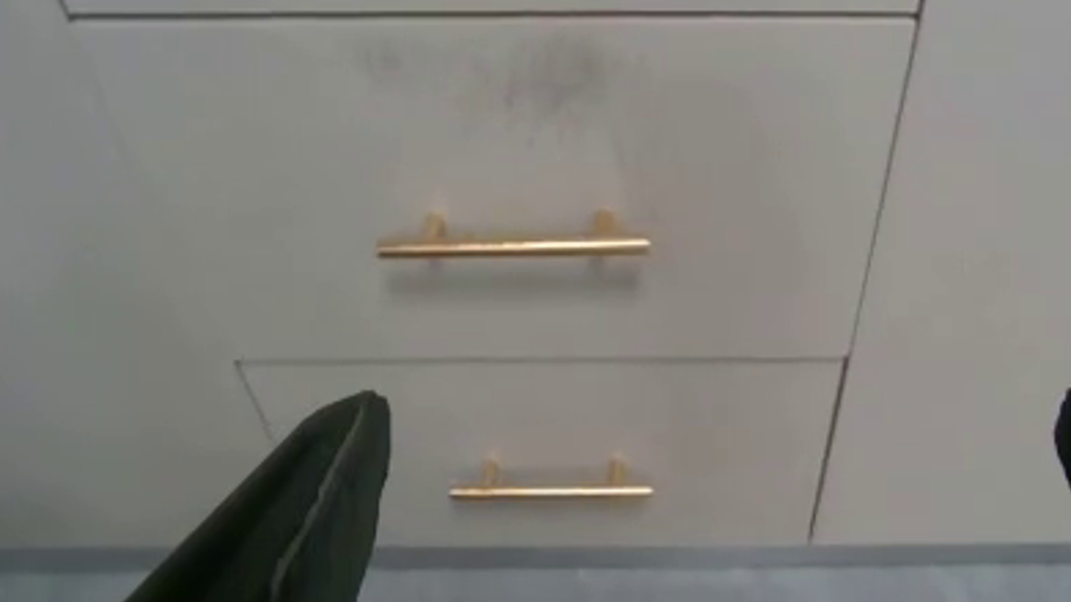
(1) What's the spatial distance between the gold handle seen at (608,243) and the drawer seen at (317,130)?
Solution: About 16.5 cm apart.
